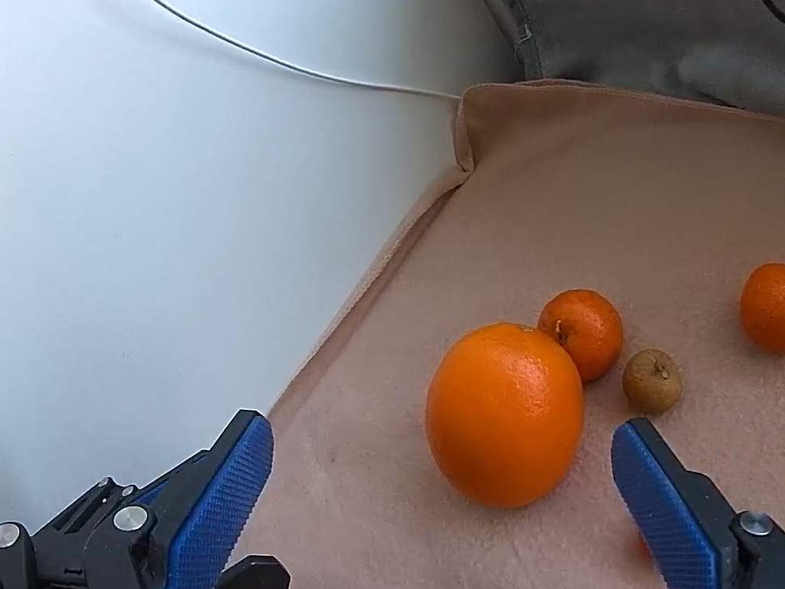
Placing a thin print of this photo face up on a lightbox and looking down, which side would the brownish little fruit seen at (651, 377) appear on: left or right?
=> Right
If a visual-servo error is the brownish little fruit seen at (651, 377)'s pixel position minus the large orange seen at (506, 391)'s, does the x part of that error point right or left?
=> Right
